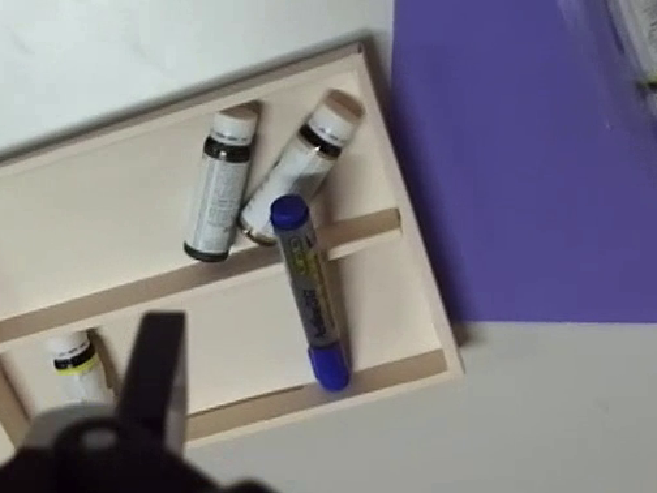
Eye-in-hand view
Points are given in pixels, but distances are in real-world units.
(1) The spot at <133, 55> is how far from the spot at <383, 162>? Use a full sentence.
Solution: A string stretched from the spot at <383, 162> to the spot at <133, 55> would measure 13.3 centimeters.
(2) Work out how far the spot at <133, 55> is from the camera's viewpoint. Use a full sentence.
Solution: From the viewpoint of this photo, the spot at <133, 55> is 46.2 centimeters away.
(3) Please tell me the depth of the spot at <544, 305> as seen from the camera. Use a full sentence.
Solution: From the look of it, the spot at <544, 305> is 52.1 centimeters from the camera.
